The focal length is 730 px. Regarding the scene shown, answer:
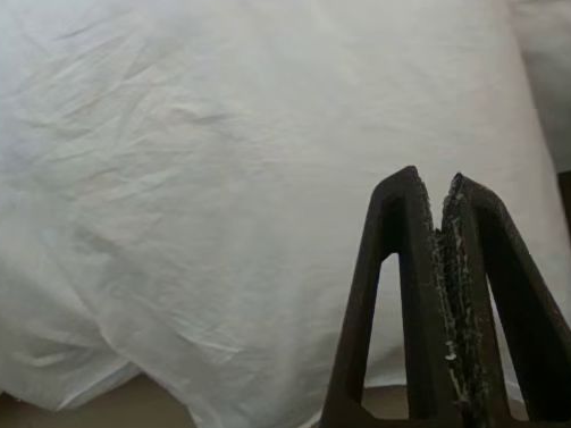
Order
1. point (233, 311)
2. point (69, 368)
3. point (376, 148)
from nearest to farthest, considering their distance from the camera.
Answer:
point (376, 148) < point (233, 311) < point (69, 368)

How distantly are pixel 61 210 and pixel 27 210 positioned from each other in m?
0.03

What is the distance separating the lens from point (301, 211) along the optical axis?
530 mm

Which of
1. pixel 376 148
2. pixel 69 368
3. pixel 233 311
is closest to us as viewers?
pixel 376 148

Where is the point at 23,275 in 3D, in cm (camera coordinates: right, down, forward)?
(-21.5, 5.1, 64.3)

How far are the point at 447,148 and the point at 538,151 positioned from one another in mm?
74

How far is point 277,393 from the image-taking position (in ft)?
2.12

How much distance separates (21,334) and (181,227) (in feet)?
0.77

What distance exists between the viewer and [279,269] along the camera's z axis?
56.0cm

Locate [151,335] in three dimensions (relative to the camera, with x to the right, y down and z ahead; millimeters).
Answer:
(-115, 107, 666)

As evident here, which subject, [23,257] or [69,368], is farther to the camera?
[69,368]

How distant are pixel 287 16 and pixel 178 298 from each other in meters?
0.25

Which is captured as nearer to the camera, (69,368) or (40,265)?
(40,265)

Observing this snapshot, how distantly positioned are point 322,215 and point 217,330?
16.2 centimetres

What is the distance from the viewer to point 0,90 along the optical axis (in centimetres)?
56.5

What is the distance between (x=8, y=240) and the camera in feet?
2.06

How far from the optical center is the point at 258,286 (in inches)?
22.73

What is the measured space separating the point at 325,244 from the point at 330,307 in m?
0.05

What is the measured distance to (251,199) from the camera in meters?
0.54

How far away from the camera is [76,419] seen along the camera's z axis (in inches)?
41.45

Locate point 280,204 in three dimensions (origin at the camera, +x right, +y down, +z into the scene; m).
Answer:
(-0.002, -0.006, 0.533)

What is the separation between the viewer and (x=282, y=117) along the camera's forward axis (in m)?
0.51

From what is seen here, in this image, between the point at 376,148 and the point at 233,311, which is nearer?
the point at 376,148
